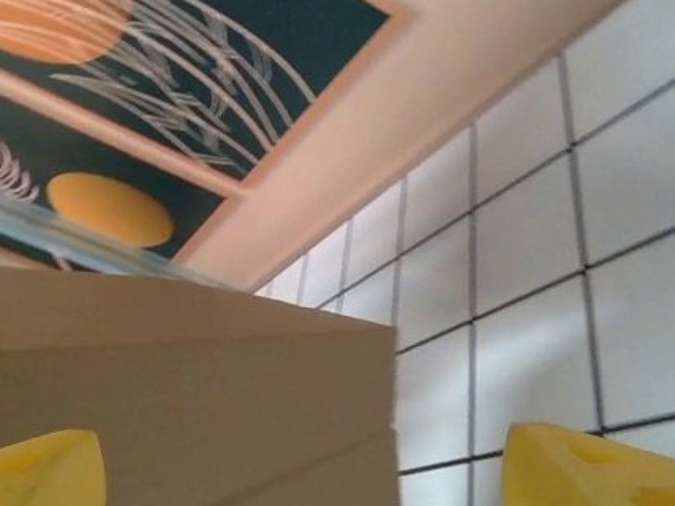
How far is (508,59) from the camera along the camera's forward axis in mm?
559

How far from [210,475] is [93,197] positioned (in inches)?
29.35

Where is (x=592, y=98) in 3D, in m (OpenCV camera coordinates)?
(0.179, -0.109, 0.460)

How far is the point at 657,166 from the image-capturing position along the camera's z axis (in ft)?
1.28

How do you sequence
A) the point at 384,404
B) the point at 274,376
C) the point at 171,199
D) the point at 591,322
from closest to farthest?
the point at 274,376 < the point at 384,404 < the point at 591,322 < the point at 171,199

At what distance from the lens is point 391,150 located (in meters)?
0.68

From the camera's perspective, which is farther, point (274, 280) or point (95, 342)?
point (274, 280)

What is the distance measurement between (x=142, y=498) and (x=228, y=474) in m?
0.04

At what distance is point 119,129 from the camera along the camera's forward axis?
721 millimetres

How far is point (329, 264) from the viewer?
0.74m

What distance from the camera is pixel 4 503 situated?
68 mm

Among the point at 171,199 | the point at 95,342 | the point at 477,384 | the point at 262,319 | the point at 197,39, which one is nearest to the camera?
the point at 95,342

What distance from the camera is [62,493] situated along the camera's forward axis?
0.259 ft

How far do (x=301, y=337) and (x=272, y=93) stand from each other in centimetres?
45.7

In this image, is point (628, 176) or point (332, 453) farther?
point (628, 176)

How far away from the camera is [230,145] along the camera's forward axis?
2.353 ft

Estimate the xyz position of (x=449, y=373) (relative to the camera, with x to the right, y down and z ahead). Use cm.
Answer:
(8.1, 8.8, 48.2)

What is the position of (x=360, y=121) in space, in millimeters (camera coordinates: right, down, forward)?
(23, -135, 655)

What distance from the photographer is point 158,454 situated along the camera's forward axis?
6.40 inches

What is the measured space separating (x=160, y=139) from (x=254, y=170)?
115 mm

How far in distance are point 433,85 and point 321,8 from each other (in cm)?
12.9

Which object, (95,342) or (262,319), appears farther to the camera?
(262,319)

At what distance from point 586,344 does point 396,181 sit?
32.9cm
